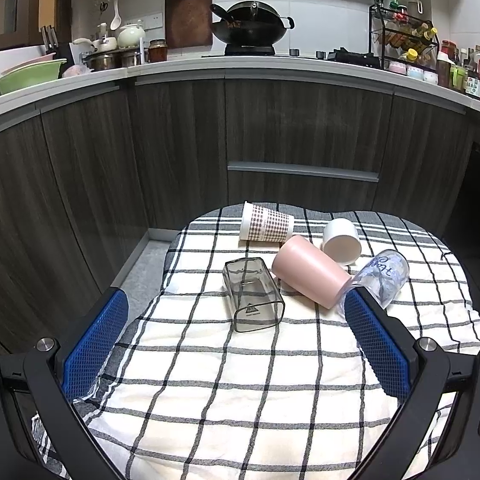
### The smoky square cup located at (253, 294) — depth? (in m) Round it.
roughly 0.32 meters

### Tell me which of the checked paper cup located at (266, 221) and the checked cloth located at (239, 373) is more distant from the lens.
the checked paper cup

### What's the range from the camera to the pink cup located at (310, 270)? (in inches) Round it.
roughly 14 inches

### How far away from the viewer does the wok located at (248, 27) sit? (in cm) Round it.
roughly 83 centimeters

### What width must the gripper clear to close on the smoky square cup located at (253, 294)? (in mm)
roughly 64 millimeters

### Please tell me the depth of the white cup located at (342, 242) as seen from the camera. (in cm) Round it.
roughly 41 centimeters

